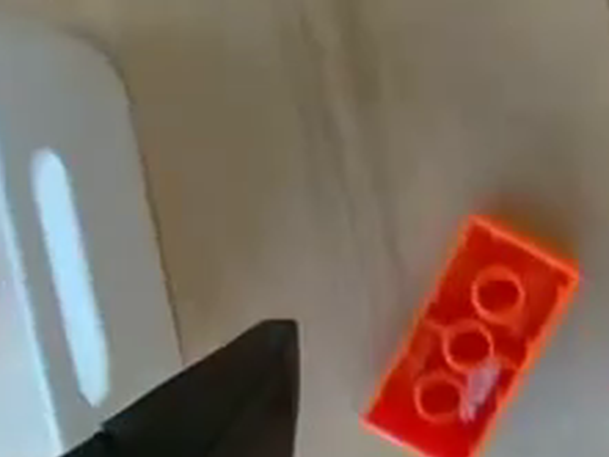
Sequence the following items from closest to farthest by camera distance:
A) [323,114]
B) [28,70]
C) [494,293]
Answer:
[28,70] < [494,293] < [323,114]

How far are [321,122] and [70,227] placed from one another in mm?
73

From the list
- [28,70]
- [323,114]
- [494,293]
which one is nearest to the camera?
[28,70]

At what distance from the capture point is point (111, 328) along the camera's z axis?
22.3 centimetres

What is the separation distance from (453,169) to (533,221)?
0.026 meters

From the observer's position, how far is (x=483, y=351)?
0.228m

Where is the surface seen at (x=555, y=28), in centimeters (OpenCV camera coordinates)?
(6.6, -5.2, 22.6)

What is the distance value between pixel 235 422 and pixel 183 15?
0.190 metres

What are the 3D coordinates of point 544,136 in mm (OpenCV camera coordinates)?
(64, -25, 232)

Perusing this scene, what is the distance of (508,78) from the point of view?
232mm

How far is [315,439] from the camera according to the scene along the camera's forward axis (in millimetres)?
265

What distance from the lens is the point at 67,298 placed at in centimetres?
21.0

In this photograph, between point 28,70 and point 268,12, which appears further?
point 268,12

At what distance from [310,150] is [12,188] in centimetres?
8.9

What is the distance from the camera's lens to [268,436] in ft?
0.297

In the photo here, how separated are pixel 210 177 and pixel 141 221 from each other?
2.3cm

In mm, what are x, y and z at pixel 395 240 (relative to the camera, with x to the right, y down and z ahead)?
(26, 3, 248)

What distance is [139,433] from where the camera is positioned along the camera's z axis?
0.076 meters

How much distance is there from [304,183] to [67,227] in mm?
68

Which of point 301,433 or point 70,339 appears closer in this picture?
point 70,339

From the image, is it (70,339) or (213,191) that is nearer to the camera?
(70,339)

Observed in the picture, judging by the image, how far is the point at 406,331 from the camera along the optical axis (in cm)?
25.2

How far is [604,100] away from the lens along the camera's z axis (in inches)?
8.93
